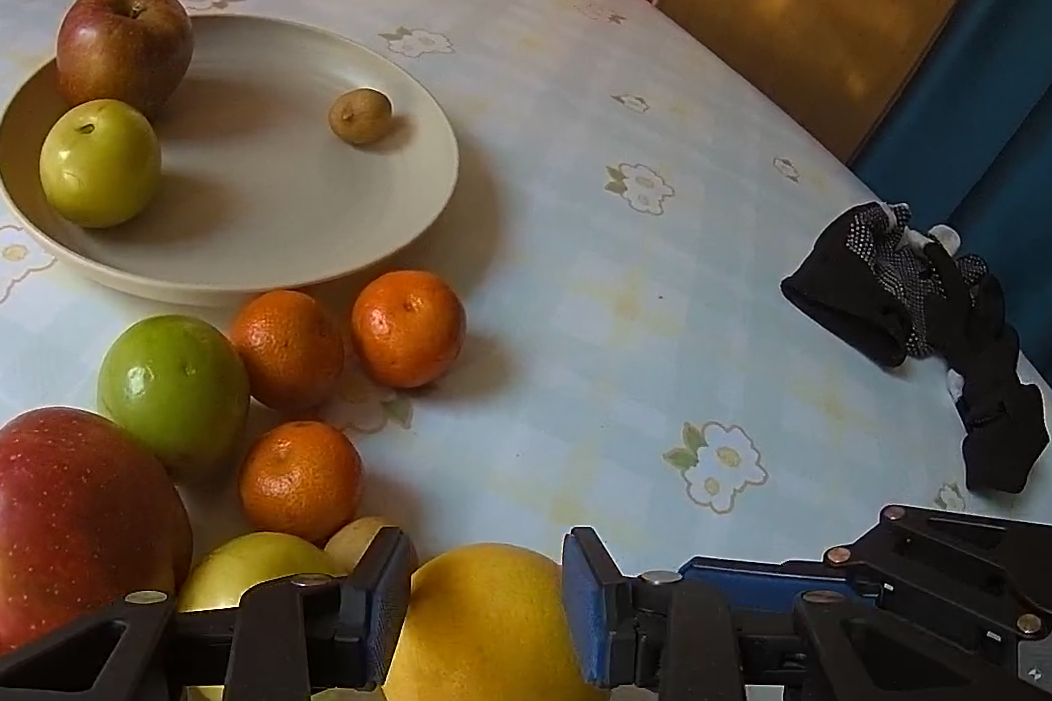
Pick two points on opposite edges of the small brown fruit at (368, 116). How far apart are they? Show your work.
Real span ≈ 2.9 cm
Endpoints: (328, 116), (392, 116)
Apparent span = 392 - 328 = 64 px
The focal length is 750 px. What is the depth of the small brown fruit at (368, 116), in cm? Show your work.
Depth = focal length · real span / apparent span = 750 · 2.9 / 64 = 34.0 cm
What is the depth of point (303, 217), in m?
0.290
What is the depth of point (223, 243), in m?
0.269
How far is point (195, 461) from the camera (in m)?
0.189
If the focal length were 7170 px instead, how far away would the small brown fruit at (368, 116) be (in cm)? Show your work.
Depth = focal length · real span / apparent span = 7170 · 2.9 / 64 = 324.9 cm
